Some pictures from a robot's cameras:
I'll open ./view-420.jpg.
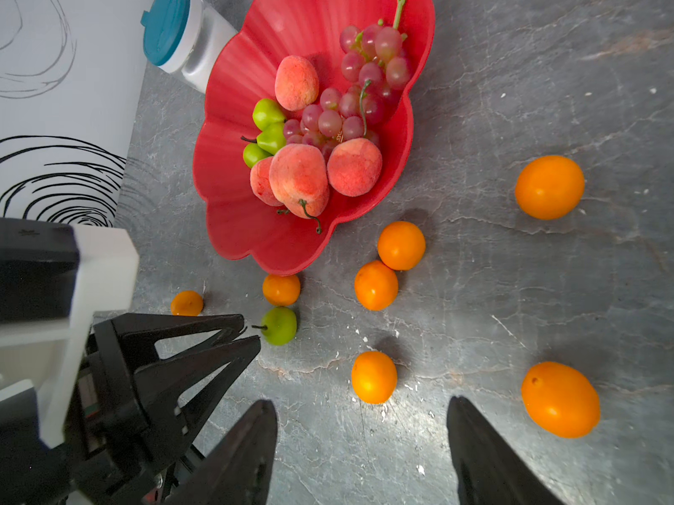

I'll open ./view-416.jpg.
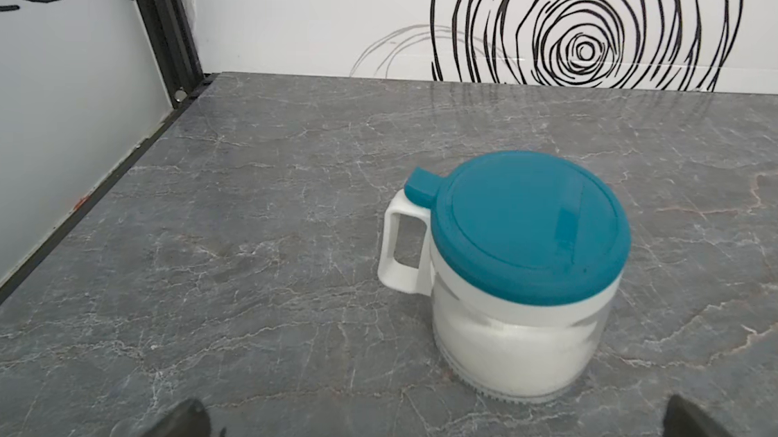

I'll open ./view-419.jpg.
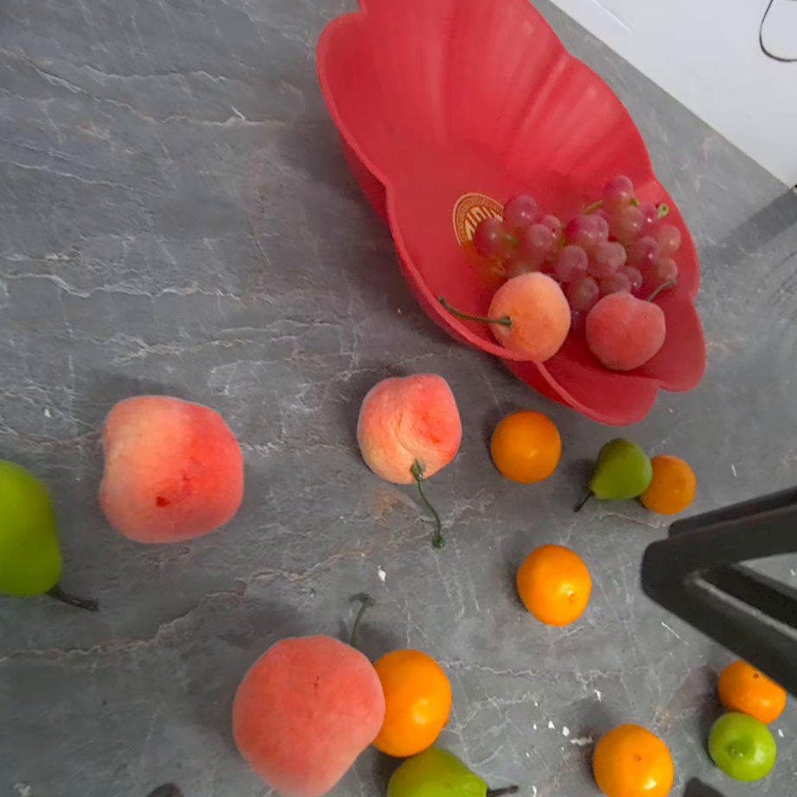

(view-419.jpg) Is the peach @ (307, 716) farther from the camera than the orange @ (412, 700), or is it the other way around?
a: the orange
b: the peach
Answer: a
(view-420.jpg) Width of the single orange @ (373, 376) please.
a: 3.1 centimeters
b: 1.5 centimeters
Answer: a
